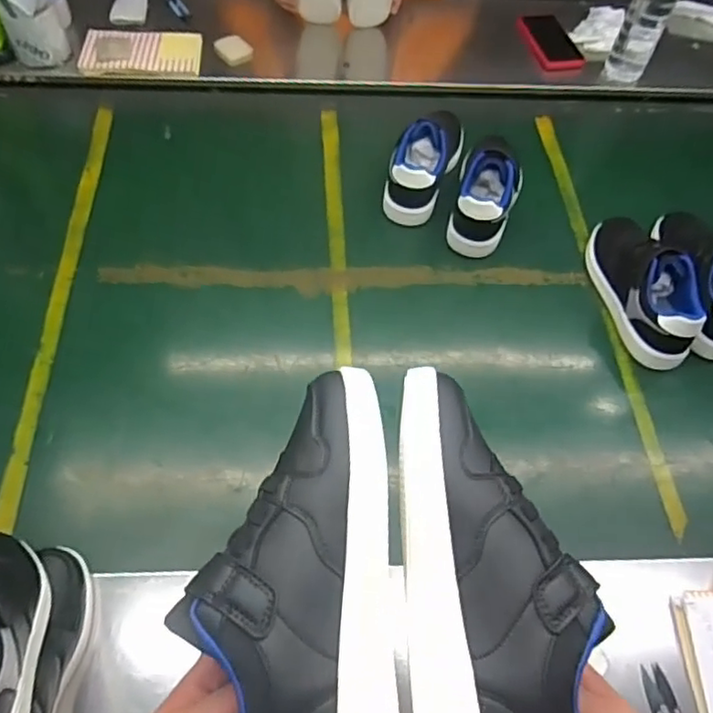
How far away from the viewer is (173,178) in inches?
35.29

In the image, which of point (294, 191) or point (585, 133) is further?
point (585, 133)

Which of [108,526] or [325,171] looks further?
[325,171]

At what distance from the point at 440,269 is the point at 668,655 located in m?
0.506

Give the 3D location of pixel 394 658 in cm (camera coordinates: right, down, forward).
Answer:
(1.7, 13.9, 28.5)

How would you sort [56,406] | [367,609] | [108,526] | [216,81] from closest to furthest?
[367,609]
[108,526]
[56,406]
[216,81]

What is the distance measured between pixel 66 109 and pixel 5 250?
10.75 inches

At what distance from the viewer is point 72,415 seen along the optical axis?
2.219ft

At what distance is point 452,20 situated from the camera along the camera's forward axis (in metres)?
1.201

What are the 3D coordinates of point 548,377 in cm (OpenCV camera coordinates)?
(23.1, 2.6, 75.2)

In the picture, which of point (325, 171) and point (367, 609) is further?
point (325, 171)

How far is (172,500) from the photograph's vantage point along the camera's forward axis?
2.093 feet

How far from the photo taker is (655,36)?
0.974 metres

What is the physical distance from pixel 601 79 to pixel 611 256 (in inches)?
16.94

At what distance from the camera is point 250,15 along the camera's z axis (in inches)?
45.67

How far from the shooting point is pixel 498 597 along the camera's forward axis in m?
0.294

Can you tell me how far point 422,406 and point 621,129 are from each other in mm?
937

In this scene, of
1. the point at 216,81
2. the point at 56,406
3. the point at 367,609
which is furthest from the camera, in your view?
the point at 216,81

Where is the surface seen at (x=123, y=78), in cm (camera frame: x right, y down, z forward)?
(-36.9, -44.1, 98.2)

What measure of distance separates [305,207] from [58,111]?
0.543 m

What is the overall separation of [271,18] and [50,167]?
493 mm

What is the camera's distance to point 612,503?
2.167ft

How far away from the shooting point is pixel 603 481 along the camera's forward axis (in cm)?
67.5
